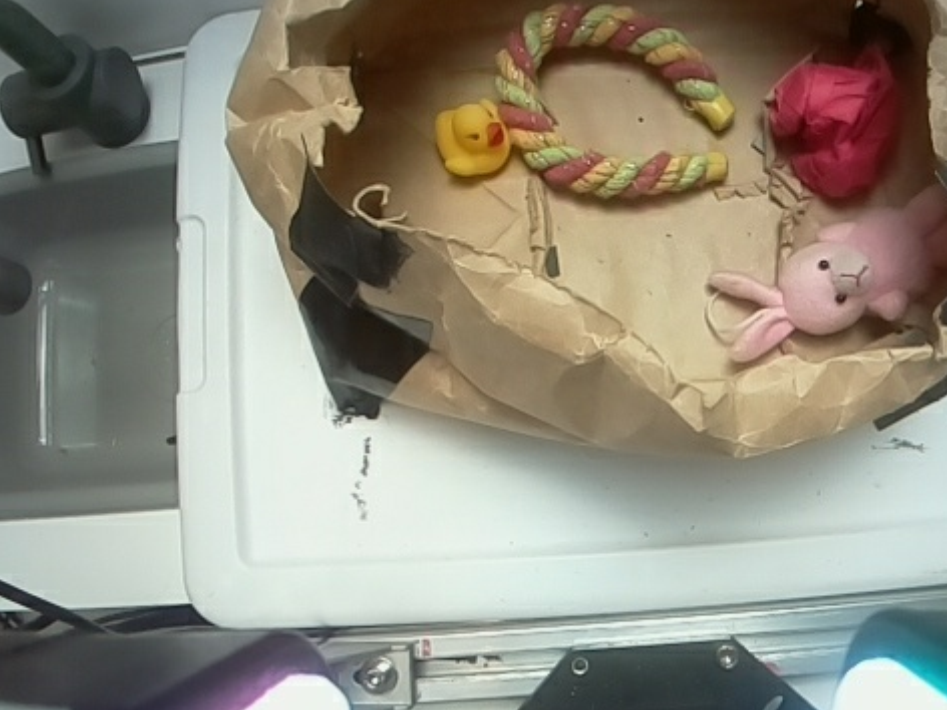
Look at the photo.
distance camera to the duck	27.5 centimetres.
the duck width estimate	3.2 centimetres.
